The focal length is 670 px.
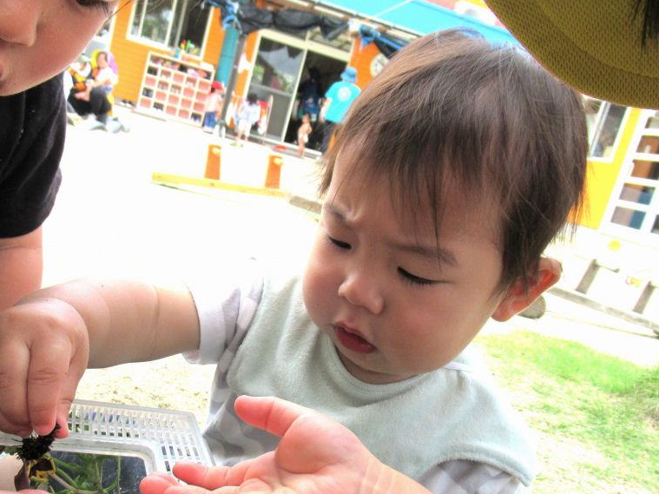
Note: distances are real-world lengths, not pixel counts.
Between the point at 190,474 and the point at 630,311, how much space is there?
5.32m

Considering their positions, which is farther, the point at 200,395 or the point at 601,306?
the point at 601,306

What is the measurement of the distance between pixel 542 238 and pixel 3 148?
3.27ft

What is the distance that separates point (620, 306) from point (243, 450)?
506 cm

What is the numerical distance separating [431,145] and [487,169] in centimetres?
9

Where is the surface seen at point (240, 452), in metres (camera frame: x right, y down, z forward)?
(-0.16, 0.38, 1.22)

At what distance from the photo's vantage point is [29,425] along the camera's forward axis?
0.84 metres

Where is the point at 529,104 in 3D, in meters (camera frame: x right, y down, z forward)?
(0.32, -0.22, 1.09)

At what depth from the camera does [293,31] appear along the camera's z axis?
10.2 metres

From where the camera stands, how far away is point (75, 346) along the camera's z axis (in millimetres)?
938

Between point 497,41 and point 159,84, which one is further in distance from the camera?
point 159,84

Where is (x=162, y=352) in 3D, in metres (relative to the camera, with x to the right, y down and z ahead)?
(-0.30, 0.19, 1.20)

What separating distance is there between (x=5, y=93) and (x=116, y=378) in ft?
3.79

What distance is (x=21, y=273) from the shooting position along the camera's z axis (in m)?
1.38

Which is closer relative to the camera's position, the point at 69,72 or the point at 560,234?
the point at 560,234

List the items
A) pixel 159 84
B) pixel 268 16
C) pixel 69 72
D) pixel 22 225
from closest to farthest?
pixel 22 225
pixel 69 72
pixel 268 16
pixel 159 84

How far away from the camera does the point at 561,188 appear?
1122 mm

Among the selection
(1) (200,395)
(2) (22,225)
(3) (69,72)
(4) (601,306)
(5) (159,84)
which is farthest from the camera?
(5) (159,84)

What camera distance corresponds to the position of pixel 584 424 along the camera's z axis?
2.69 meters

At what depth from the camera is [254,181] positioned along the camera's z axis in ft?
23.1

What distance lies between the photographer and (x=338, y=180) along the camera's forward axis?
43.1 inches

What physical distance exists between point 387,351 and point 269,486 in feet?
1.11

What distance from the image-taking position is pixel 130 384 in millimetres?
1860
